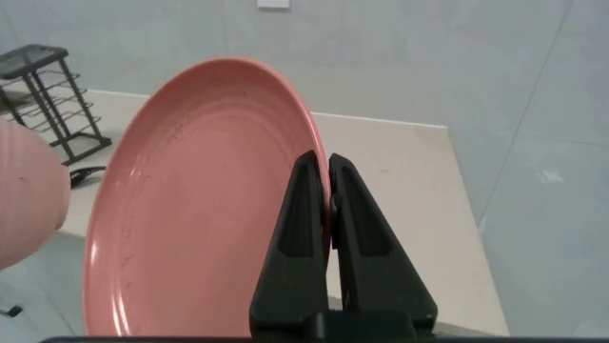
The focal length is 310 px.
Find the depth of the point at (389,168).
Around 59.9cm.
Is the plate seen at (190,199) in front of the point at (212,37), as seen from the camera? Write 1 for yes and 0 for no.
1
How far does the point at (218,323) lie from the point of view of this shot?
Around 13.9cm.
